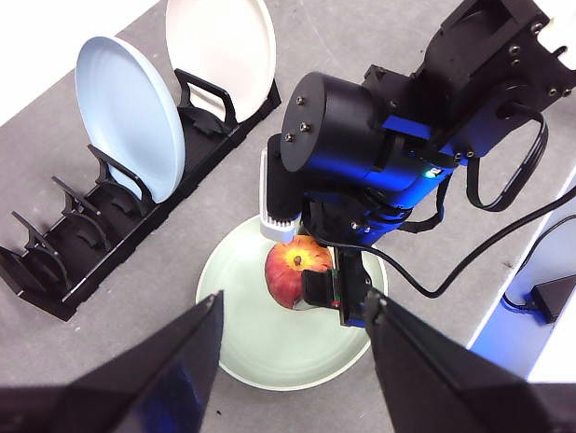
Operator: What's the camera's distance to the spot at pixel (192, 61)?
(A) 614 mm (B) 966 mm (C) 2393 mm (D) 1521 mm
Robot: A
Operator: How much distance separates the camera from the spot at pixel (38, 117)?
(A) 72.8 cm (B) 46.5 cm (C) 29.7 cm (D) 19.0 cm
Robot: A
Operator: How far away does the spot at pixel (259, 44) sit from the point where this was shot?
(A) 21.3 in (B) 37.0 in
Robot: A
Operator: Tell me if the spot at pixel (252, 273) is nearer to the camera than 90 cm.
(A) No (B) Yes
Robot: B
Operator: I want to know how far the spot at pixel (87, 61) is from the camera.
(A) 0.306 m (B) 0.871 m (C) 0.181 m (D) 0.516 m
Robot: D
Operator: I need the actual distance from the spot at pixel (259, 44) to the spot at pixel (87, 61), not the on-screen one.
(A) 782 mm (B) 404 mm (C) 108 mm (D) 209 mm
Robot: D
